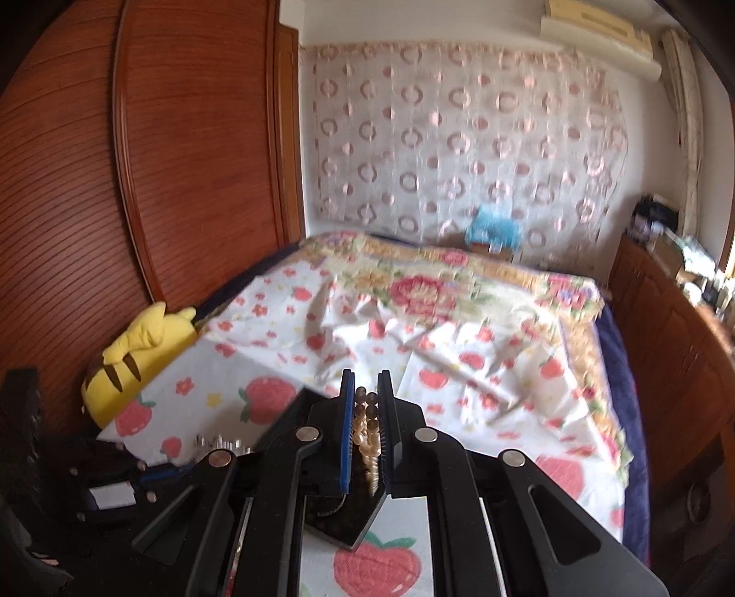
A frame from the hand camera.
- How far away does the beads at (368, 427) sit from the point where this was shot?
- 12.0cm
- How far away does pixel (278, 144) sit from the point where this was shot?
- 109.4cm
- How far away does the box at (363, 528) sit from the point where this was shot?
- 17.3cm
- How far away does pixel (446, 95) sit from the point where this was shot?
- 140.8cm
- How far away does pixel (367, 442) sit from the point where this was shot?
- 11.9cm
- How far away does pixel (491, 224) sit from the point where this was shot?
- 176.0cm
